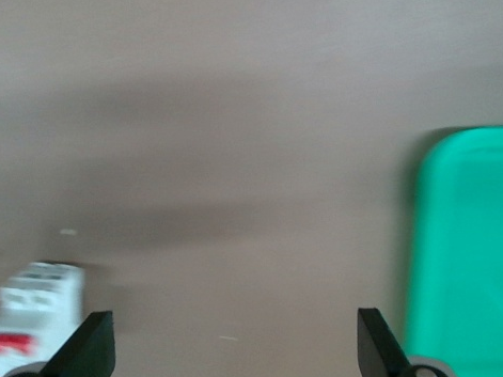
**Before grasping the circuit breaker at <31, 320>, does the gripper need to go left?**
Yes

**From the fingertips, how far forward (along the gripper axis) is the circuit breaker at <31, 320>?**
The circuit breaker at <31, 320>: 0.115 m.

